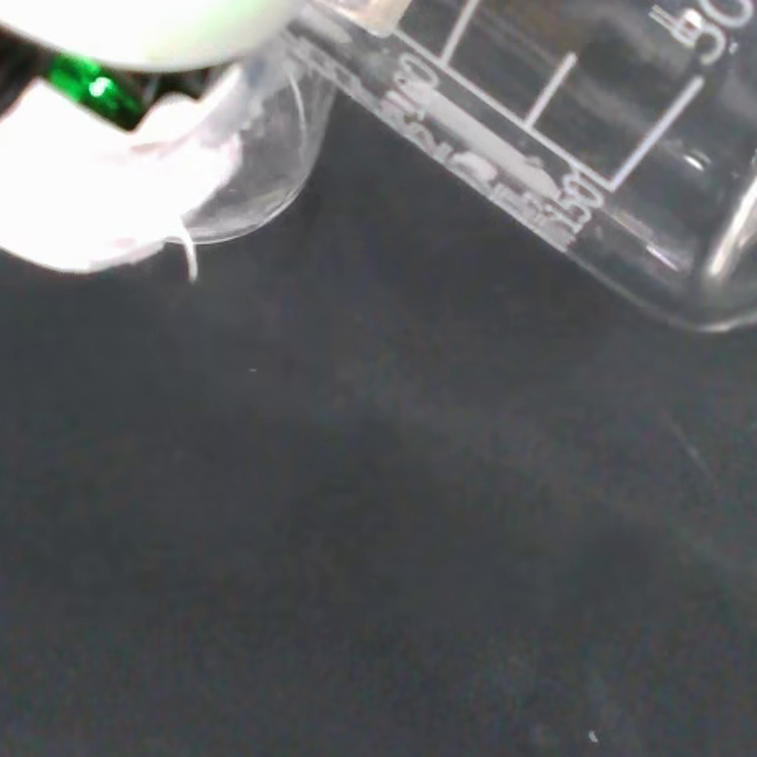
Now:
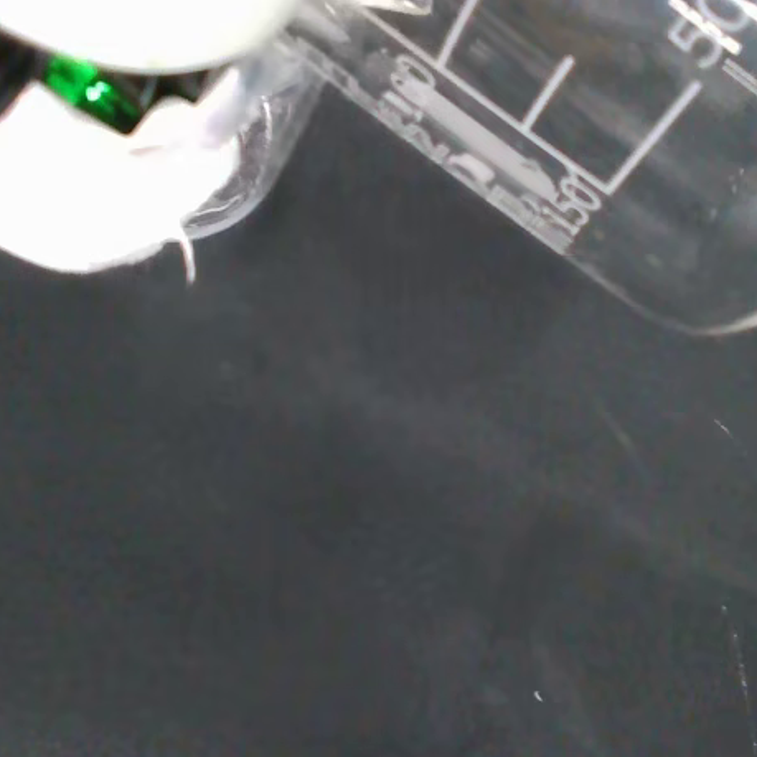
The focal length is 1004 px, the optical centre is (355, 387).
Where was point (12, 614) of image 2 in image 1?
[20, 630]
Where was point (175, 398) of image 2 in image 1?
[195, 407]
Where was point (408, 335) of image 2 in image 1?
[445, 341]
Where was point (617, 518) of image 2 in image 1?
[684, 540]
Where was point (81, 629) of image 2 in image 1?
[91, 647]
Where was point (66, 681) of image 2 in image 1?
[74, 703]
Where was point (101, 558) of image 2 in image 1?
[114, 573]
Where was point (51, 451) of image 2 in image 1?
[65, 461]
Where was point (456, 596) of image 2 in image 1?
[498, 622]
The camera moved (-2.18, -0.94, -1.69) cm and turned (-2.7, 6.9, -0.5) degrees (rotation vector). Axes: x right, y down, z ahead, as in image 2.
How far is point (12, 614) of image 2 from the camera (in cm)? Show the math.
In image 1: (20, 630)
Lens distortion: small
With the camera's turn undone = (20, 630) rotated by (2.7, -6.9, 0.5) degrees = (-118, 588)
Parallax in x = -118 - 12 = -130 px
Pixels from centre = -118 - 355 = -473 px
Depth = (focal length * move right - pixels from centre * move ahead) / parallax = (1004 * (-2.18) - (-473) * (-1.69)) / (-130) = (-2188.72 - 799.37) / (-130) = -2988.09 / (-130) = 23.0 cm
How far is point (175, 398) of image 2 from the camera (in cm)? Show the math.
In image 1: (195, 407)
Lens distortion: small
With the camera's turn undone = (195, 407) rotated by (2.7, -6.9, 0.5) degrees = (68, 358)
Parallax in x = 68 - 175 = -107 px
Pixels from centre = 68 - 355 = -287 px
Depth = (focal length * move right - pixels from centre * move ahead) / parallax = (1004 * (-2.18) - (-287) * (-1.69)) / (-107) = (-2188.72 - 485.03) / (-107) = -2673.75 / (-107) = 25.0 cm
